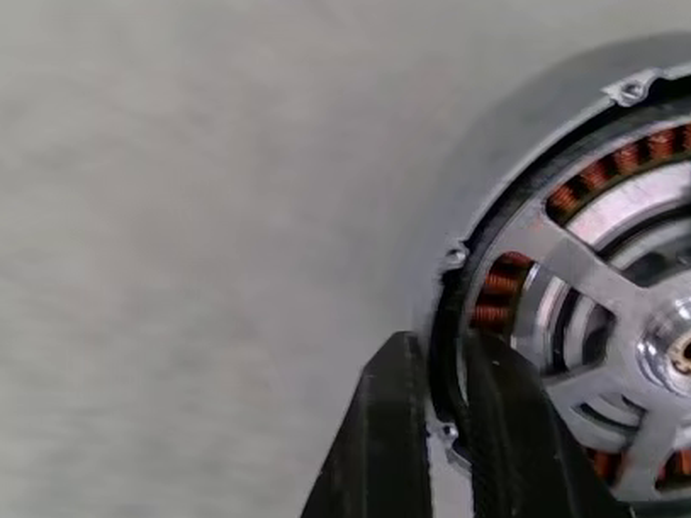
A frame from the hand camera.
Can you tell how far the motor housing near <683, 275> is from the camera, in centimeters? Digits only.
9.4
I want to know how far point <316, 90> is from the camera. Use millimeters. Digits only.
145
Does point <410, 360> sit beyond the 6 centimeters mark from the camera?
Yes.
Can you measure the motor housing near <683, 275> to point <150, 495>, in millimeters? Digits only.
110
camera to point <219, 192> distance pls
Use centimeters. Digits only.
14.2
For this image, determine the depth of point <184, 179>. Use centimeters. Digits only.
14.0
